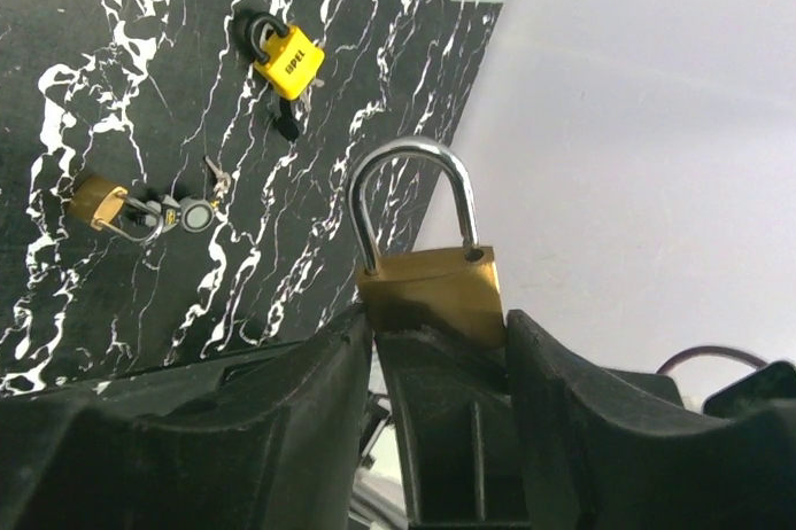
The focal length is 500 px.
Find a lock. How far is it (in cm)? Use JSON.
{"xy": [99, 200], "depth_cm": 30.1}
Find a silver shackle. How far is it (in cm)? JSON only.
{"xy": [414, 146], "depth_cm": 13.5}
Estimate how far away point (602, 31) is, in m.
0.728
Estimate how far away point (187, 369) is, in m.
0.455
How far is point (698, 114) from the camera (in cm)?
67.9
